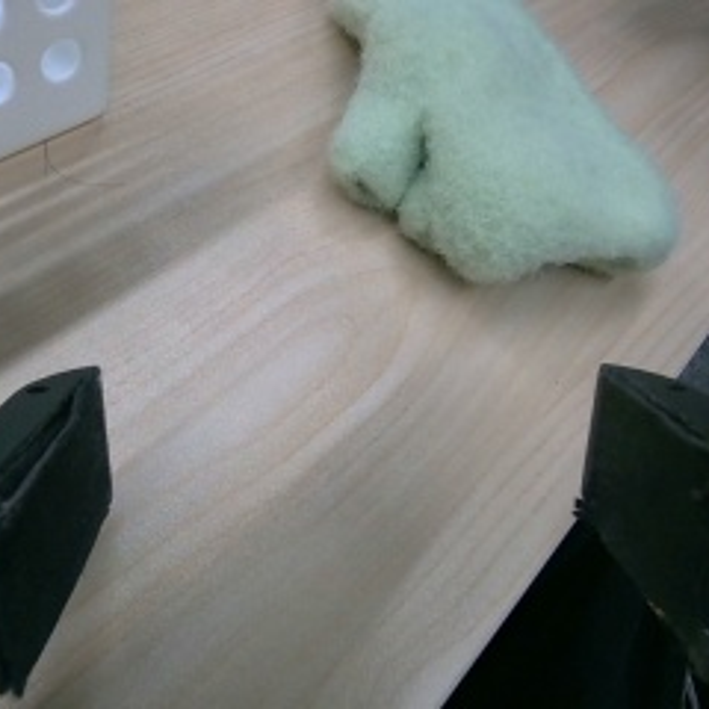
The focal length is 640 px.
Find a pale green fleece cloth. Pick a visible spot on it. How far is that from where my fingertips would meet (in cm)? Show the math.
Where the fingertips would meet: pixel (353, 397), depth ≈ 11.4 cm
Pale green fleece cloth: pixel (483, 149), depth ≈ 14.3 cm
Forward = object depth − fingertip depth = 14.3 − 11.4 = 2.9 cm
Right of the fingertips ≈ 3.2 cm
Down from the fingertips ≈ -5.3 cm
Total distance = √(forward² + right² + down²) = √(2.9² + 3.2² + (-5.3)²) = 6.8 cm
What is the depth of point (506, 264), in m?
0.14
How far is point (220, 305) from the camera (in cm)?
13.6
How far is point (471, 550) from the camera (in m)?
0.12
